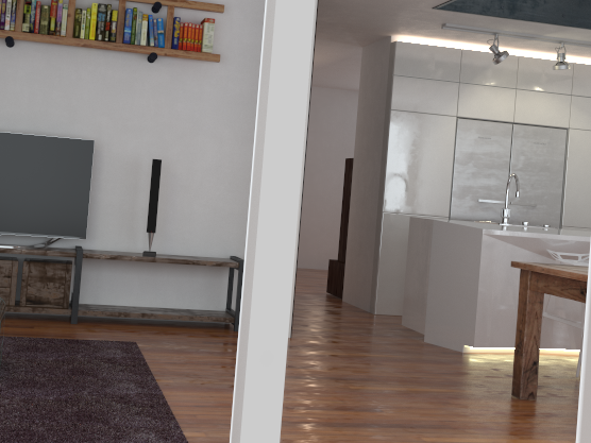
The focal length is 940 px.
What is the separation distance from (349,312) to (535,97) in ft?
8.65

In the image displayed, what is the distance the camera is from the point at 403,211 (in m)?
8.45

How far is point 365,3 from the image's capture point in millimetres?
7167

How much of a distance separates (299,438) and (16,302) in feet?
10.9

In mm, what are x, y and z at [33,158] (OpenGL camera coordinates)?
(-1821, 435, -6485)

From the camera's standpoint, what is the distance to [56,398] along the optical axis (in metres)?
4.18

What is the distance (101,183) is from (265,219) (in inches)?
196

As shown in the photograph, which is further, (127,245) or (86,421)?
(127,245)

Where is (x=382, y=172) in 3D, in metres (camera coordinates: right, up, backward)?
(0.78, 0.44, -8.48)

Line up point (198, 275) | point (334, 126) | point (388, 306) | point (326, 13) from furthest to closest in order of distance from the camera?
point (334, 126)
point (388, 306)
point (326, 13)
point (198, 275)

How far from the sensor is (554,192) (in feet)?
29.0

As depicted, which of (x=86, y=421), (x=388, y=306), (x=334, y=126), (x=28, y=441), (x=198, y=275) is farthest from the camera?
(x=334, y=126)

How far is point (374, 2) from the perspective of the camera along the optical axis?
7.10 meters

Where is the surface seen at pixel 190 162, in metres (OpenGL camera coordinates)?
(-0.78, 0.44, -6.96)

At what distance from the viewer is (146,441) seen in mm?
3620

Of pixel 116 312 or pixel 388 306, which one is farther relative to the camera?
pixel 388 306

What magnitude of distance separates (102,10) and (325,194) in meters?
6.82

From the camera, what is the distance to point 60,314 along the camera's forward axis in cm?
678

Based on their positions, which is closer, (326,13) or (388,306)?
(326,13)

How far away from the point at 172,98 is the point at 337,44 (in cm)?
275

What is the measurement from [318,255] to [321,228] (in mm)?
369

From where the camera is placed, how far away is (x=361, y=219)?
8923 millimetres

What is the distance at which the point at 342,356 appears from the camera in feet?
19.9
